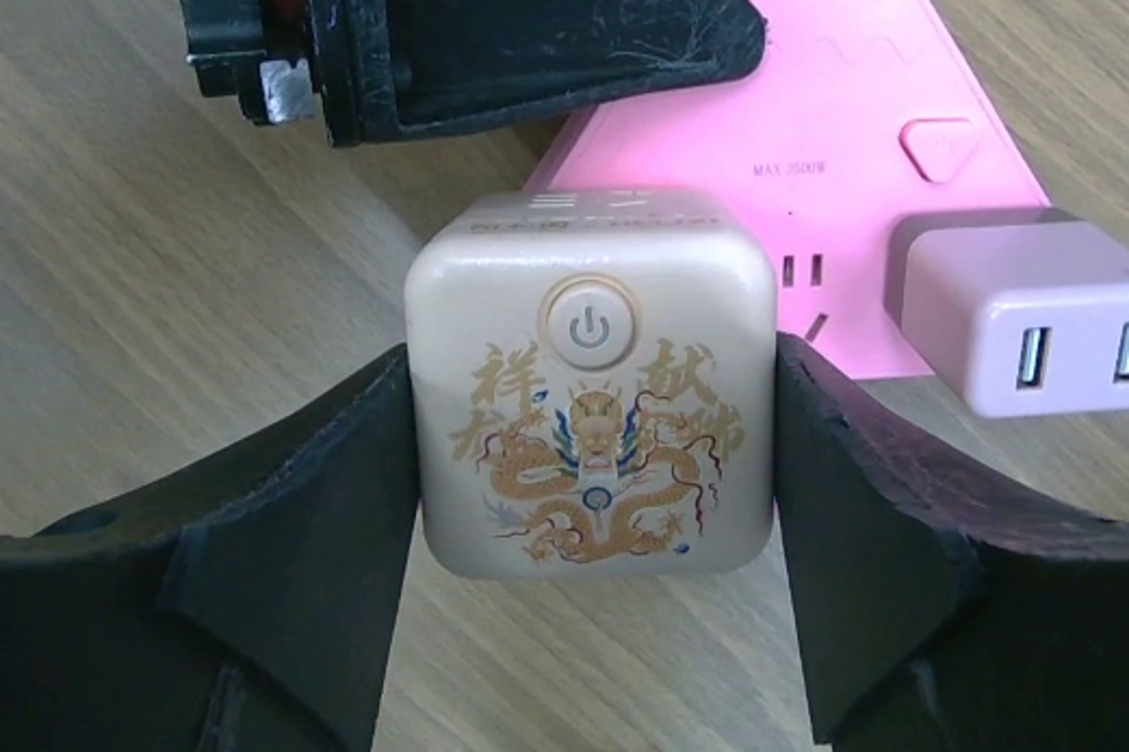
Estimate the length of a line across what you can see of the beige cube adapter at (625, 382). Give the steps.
True size ≈ 5.4 cm
Endpoints: (414, 388), (772, 379)
Size in the image = √((772 − 414)² + (388 − 379)²) = 358 px
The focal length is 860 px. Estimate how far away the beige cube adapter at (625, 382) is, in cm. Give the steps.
Distance from the camera = focal length × true size / size in the image = 860 × 5.4 / 358 = 13.0 cm
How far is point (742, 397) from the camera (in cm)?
12.9
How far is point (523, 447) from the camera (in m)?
0.130
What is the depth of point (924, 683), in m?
0.071
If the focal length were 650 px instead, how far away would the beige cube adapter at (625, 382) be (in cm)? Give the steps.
Distance from the camera = focal length × true size / size in the image = 650 × 5.4 / 358 = 9.8 cm
